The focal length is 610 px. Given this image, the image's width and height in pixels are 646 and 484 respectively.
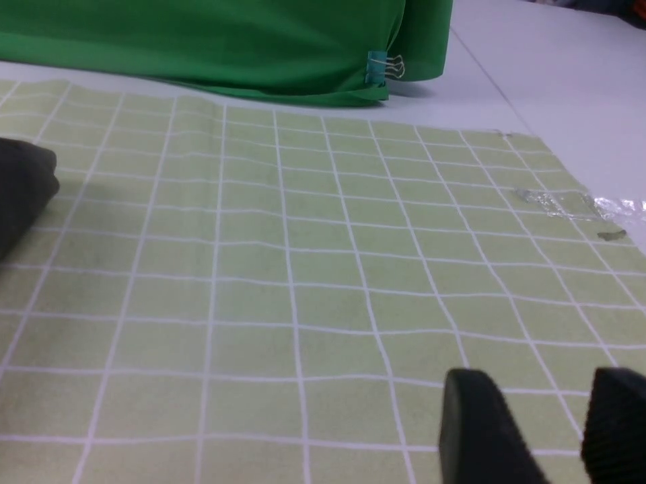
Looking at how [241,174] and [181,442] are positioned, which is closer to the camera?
[181,442]

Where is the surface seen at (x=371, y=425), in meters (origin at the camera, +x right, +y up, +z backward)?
(0.024, -0.091, -0.301)

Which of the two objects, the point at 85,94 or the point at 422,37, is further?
the point at 422,37

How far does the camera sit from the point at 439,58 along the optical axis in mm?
713

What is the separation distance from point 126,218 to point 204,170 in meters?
0.093

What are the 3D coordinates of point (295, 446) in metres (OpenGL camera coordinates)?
(-0.013, -0.095, -0.283)

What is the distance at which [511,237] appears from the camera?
0.487 meters

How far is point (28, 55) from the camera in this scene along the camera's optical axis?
1.998 feet

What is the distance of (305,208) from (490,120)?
32.9cm

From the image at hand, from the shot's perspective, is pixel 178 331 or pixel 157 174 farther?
pixel 157 174

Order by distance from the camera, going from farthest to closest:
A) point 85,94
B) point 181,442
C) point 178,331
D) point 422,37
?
point 422,37 > point 85,94 > point 178,331 > point 181,442

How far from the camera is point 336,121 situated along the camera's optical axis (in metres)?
0.620

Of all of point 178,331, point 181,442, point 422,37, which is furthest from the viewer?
point 422,37

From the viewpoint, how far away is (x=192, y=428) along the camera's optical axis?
28.2 cm

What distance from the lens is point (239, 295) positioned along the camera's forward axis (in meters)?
0.368

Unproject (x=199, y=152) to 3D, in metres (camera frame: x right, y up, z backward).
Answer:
(-0.103, 0.075, -0.510)

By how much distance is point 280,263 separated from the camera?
40.2 centimetres

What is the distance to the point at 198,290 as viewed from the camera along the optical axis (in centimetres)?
36.5

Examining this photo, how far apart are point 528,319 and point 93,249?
281 mm

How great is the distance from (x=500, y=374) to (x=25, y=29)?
0.551 m

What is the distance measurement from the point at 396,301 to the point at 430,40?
413 mm

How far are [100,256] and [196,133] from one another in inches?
7.70

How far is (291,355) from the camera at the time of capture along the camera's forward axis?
33.3 cm
